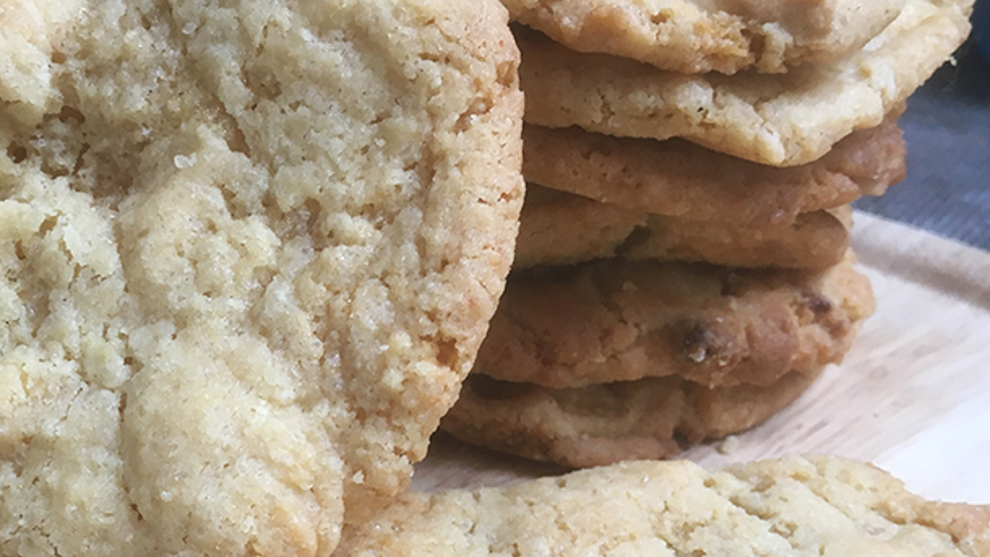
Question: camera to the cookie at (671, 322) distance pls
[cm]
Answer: 23.6 cm.

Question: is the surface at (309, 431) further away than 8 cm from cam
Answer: Yes.

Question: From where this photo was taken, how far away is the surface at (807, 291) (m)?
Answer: 0.249 m.

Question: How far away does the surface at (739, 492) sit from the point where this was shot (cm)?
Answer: 21.9 cm.

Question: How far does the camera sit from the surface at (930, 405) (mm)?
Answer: 265 mm.

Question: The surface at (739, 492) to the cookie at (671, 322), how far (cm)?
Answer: 2.8 cm.

